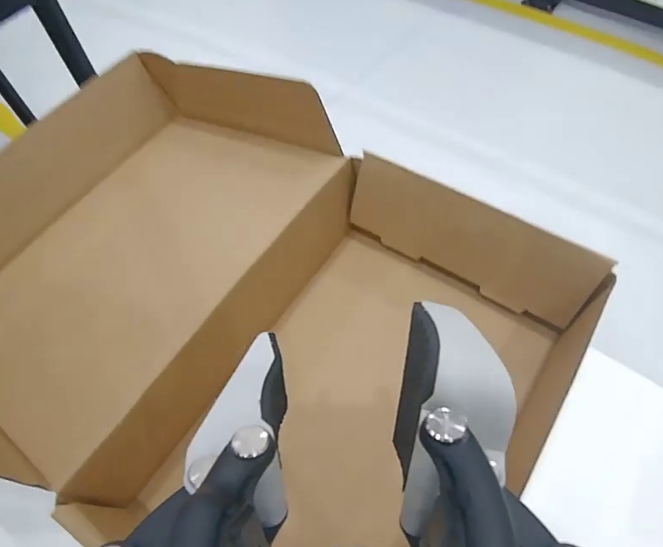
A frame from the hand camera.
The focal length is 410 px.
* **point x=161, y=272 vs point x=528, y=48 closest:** point x=161, y=272
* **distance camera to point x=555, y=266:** 26.8 centimetres
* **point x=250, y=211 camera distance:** 31.7 centimetres
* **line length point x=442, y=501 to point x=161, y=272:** 26.9 centimetres
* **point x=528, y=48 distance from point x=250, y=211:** 138.0 centimetres
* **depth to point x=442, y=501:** 7.6 centimetres
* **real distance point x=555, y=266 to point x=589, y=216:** 82.3 centimetres
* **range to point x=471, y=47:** 131.8 centimetres
